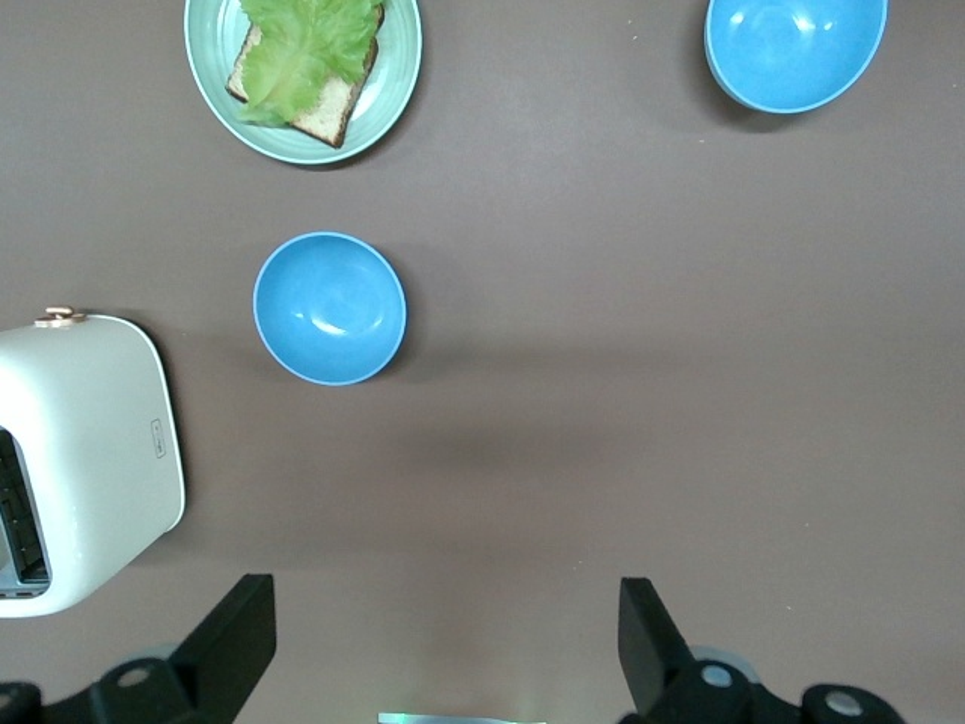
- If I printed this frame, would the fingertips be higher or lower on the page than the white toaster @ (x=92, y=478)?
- Lower
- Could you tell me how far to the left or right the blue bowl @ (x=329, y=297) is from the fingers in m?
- Left 0.140 meters
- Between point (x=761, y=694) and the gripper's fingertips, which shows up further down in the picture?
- Point (x=761, y=694)
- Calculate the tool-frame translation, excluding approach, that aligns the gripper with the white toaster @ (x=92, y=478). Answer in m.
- Left 0.306 meters; down 0.052 meters
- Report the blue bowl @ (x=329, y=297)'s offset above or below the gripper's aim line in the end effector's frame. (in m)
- Up 0.094 meters
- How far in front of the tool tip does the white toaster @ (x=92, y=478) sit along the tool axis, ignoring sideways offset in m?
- 0.295 meters
